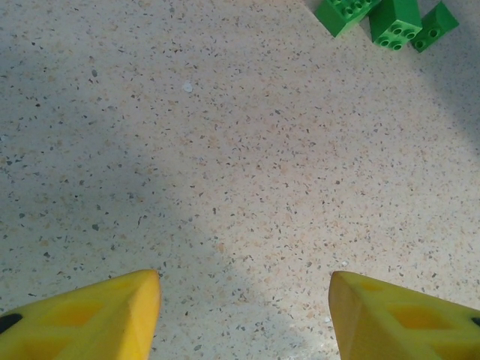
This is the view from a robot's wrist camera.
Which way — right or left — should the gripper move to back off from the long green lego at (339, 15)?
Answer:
Left.
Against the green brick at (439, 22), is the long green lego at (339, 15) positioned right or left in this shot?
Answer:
Left.
